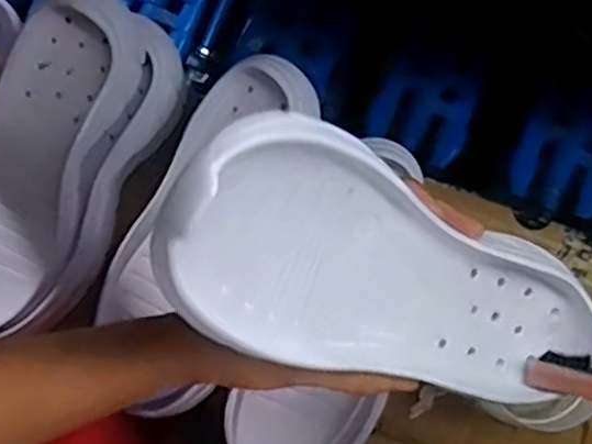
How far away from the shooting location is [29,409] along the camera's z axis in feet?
1.231

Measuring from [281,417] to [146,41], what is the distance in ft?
0.981

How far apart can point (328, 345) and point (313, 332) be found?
1.1 centimetres

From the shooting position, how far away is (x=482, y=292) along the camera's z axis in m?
0.389

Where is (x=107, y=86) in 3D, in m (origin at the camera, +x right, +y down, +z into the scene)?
(-0.134, -0.096, 0.553)

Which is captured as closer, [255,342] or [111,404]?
[255,342]

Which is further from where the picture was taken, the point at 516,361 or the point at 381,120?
the point at 381,120

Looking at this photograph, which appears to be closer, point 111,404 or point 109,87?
point 111,404

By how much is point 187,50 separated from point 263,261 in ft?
1.592

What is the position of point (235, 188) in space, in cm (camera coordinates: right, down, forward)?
(-2.3, -1.3, 29.6)

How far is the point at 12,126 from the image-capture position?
58.2 centimetres

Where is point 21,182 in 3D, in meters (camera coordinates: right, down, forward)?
(-0.207, -0.029, 0.591)

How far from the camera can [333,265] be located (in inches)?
13.45

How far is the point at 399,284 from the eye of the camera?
1.189 feet

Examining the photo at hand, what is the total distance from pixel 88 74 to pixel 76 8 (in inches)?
2.36

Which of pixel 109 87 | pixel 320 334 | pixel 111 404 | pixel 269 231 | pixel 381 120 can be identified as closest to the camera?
pixel 269 231

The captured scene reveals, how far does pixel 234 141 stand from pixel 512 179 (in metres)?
0.495

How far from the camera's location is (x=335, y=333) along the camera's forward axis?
35.2cm

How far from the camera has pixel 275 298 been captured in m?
0.329

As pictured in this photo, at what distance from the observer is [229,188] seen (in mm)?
294

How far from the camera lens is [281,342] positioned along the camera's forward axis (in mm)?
336

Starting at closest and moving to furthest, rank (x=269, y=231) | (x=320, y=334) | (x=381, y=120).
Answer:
(x=269, y=231), (x=320, y=334), (x=381, y=120)
